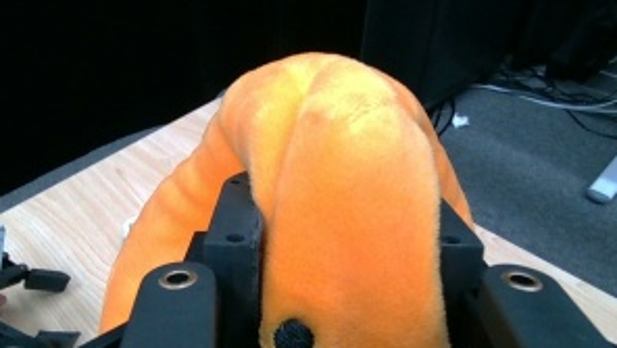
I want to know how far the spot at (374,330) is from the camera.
7 cm.
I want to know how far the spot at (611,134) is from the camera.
167 cm.
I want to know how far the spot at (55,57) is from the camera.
97 cm.
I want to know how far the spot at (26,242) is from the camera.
53 cm.
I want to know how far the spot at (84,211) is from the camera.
56 cm.
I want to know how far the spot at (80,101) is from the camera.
106 cm.
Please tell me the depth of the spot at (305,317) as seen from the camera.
7 cm.
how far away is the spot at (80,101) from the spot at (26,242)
63 cm.
